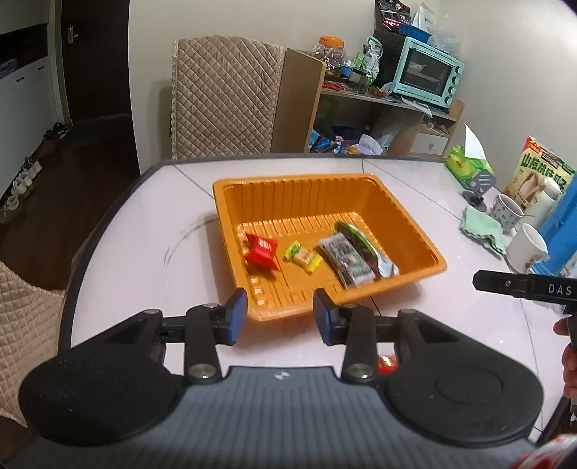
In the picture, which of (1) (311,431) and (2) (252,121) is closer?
(1) (311,431)

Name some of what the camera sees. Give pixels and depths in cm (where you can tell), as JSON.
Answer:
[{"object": "green-and-silver pouch", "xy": [364, 245], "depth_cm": 37.1}, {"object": "tabletop", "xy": [144, 224], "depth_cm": 37.4}, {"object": "orange tray", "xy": [360, 184], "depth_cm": 43.9}, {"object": "red packet", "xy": [261, 250], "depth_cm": 32.8}, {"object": "clear-wrapped bar", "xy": [347, 263]}, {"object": "little yellow candy", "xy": [304, 257], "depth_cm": 36.0}]

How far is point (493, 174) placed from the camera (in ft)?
1.927

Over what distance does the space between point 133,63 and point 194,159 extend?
0.882m

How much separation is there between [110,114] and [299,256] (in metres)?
2.879

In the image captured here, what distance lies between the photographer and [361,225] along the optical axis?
0.446m

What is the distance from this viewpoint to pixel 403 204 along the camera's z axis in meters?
0.525

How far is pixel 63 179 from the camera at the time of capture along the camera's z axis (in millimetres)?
1491

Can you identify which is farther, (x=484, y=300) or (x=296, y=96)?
(x=296, y=96)

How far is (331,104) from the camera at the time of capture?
1356 millimetres

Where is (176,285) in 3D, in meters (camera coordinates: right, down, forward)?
(-0.132, 0.071, 0.312)

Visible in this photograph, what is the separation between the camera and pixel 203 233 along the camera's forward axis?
381mm

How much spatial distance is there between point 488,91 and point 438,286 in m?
1.247

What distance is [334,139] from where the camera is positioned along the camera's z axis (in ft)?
4.039

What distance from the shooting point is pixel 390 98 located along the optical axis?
104.2cm

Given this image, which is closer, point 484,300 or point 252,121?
point 484,300

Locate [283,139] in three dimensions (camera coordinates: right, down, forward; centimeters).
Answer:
(0.5, -44.0, 127.5)

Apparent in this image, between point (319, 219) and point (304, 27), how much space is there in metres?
1.112
